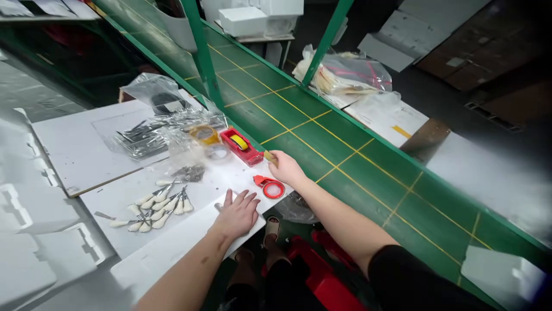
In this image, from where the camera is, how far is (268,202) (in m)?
0.513

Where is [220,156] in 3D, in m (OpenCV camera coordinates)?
(-0.233, 0.004, 0.578)

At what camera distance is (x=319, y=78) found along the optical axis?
0.820 metres

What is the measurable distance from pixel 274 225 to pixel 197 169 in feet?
3.220

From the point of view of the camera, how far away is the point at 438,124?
1753mm

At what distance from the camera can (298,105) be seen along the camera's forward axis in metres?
0.959

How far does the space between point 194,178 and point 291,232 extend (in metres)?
1.096

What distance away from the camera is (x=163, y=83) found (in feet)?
1.630

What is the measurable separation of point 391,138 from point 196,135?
3.842 feet

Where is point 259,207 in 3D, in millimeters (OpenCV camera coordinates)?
(-53, 270, 517)

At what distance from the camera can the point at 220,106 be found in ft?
1.932

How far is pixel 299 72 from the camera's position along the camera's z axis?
894mm

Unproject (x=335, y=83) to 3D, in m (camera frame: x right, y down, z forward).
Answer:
(0.370, -0.568, 0.795)

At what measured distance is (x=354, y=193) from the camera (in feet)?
2.133

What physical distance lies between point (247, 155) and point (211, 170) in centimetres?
17.6

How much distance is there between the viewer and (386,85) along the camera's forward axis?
999mm
